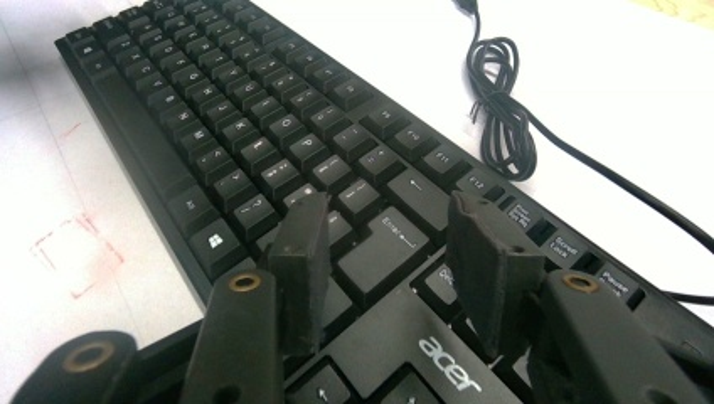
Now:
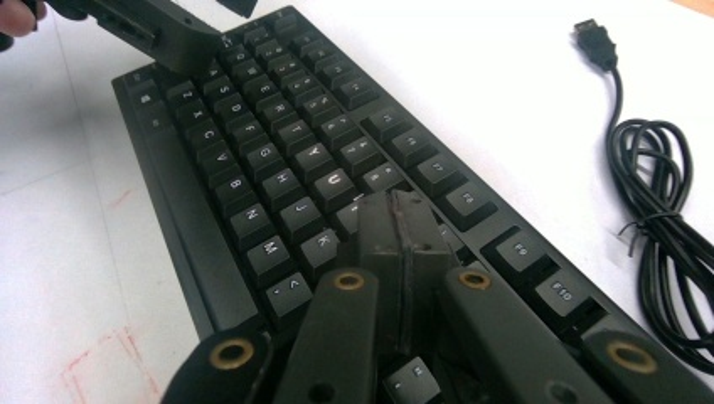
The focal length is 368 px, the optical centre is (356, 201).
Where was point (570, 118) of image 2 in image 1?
[442, 46]
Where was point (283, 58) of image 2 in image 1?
[208, 13]
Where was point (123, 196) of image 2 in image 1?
[74, 128]
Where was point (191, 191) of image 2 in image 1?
[132, 108]
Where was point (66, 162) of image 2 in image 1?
[16, 108]
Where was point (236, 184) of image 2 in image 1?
[170, 99]
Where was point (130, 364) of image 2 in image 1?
[89, 235]
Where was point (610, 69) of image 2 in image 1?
[473, 11]
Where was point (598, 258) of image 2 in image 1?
[455, 131]
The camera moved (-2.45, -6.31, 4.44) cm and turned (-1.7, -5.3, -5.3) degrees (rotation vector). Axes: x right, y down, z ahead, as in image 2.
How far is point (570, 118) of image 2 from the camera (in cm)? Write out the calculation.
In image 1: (442, 46)
Lens distortion: small
Without the rotation = (442, 46) rotated by (1.7, 5.3, 5.3) degrees = (495, 39)
Disparity in y = 39 − 118 = -79 px
Pixels from centre = 39 − 201 = -162 px
Depth = (focal length × move down − pixels from centre × move ahead) / disparity = (368 × (-6.31) − (-162) × 4.44) / (-79) = (-2322.08 − (-719.28)) / (-79) = -1602.8 / (-79) = 20.3 cm
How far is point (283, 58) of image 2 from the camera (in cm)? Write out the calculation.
In image 1: (208, 13)
Lens distortion: small
Without the rotation = (208, 13) rotated by (1.7, 5.3, 5.3) degrees = (262, -6)
Disparity in y = -6 − 58 = -64 px
Pixels from centre = -6 − 201 = -207 px
Depth = (focal length × move down − pixels from centre × move ahead) / disparity = (368 × (-6.31) − (-207) × 4.44) / (-64) = (-2322.08 − (-919.08)) / (-64) = -1403 / (-64) = 21.9 cm
